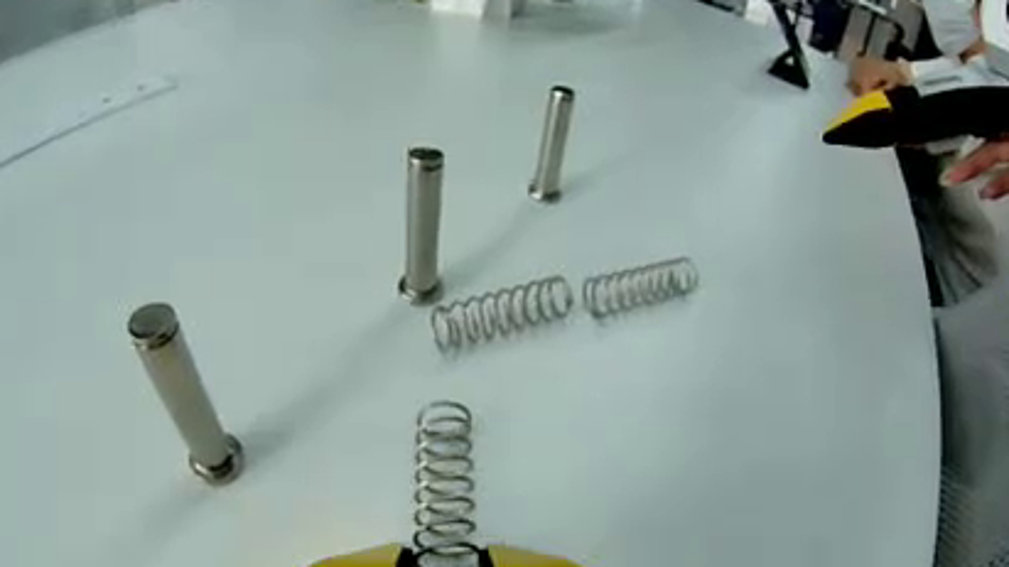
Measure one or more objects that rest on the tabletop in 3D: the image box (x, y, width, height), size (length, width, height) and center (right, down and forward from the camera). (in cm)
metal pin: [128, 304, 115, 182]; [1.4, 1.0, 5.9]; [-7.6, 3.0, 10.8] cm

